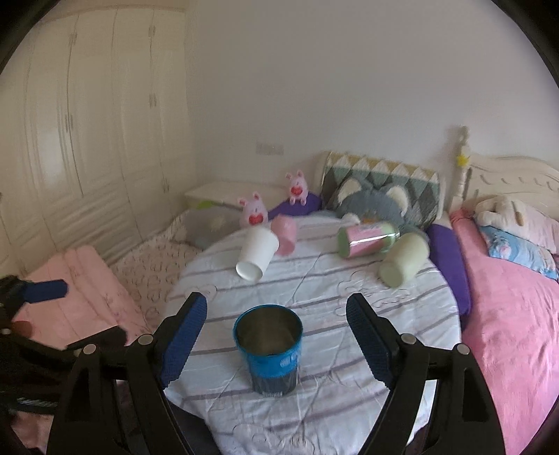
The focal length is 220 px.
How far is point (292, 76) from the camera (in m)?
1.15
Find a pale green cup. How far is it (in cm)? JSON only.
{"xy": [403, 259], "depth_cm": 33.9}
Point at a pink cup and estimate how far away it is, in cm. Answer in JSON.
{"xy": [285, 232], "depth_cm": 45.1}
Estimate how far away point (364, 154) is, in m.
1.16
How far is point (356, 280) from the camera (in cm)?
38.5
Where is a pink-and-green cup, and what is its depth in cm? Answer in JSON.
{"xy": [367, 240], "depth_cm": 41.7}
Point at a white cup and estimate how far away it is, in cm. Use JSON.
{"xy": [256, 257], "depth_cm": 38.8}
